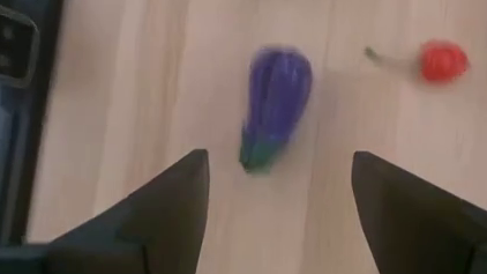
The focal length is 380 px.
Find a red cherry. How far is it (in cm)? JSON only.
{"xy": [444, 64], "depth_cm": 20.5}
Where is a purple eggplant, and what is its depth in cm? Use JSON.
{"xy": [281, 78], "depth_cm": 20.6}
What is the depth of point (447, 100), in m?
0.224
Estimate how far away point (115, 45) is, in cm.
26.0
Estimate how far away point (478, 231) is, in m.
0.061
